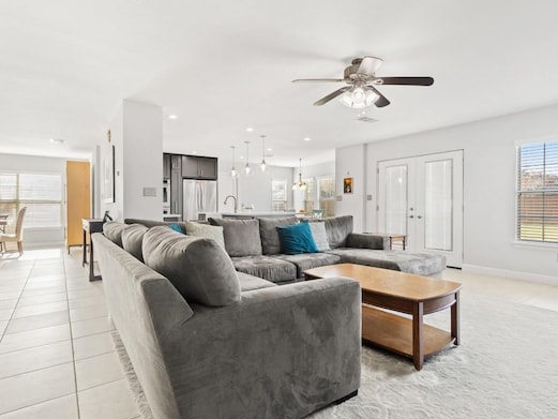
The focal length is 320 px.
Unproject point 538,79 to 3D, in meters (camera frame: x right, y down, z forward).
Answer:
(2.80, -1.40, 3.38)

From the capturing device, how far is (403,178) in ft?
20.4

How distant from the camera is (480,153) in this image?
4.99 meters

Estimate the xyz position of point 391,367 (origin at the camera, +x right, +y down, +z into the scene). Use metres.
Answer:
(0.71, 1.00, 1.98)

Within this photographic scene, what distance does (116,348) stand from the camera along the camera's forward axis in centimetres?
234

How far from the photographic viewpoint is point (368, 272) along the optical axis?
2739 millimetres

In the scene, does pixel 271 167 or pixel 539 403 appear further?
pixel 271 167

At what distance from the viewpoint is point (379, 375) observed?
1.88 meters

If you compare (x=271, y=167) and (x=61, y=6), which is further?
(x=271, y=167)

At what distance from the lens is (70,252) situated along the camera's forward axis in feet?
23.2

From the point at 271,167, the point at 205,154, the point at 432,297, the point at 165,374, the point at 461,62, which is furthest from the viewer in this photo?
the point at 271,167

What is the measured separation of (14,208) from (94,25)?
800 centimetres

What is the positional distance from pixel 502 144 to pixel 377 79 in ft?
10.2

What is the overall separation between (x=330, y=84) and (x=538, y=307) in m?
3.23

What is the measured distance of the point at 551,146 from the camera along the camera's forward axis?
13.9ft

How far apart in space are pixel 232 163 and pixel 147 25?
23.0 feet

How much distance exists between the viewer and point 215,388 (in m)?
1.21

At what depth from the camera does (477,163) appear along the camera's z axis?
504 centimetres

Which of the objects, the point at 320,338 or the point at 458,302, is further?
the point at 458,302

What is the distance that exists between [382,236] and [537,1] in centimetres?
283

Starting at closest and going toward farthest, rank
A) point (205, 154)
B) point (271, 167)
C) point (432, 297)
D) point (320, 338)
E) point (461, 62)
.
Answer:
point (320, 338) < point (432, 297) < point (461, 62) < point (205, 154) < point (271, 167)

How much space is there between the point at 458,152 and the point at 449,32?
3.30 metres

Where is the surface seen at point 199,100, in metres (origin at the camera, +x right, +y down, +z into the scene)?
(-1.00, -1.39, 4.15)
